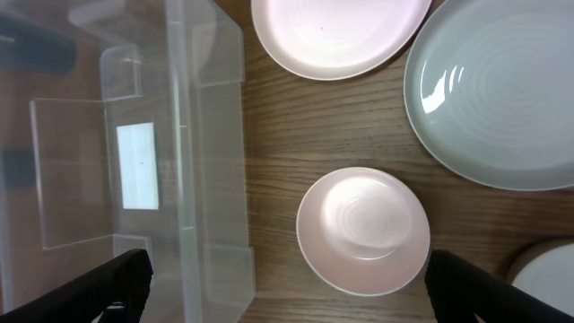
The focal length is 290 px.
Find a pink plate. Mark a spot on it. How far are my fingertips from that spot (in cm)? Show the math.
Where the fingertips would meet: pixel (283, 267), depth ≈ 9.5 cm
Pink plate: pixel (363, 234), depth ≈ 30.8 cm
Ahead = object depth - fingertip depth = 30.8 - 9.5 = 21.3 cm
Right of the fingertips ≈ 8.4 cm
Down from the fingertips ≈ 4.4 cm
Straight-line distance = sqrt(ahead^2 + right^2 + down^2) = sqrt(21.3^2 + 8.4^2 + 4.4^2) = 23.3 cm
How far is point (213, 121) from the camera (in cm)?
29.0
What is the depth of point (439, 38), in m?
0.28
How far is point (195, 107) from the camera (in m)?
0.24
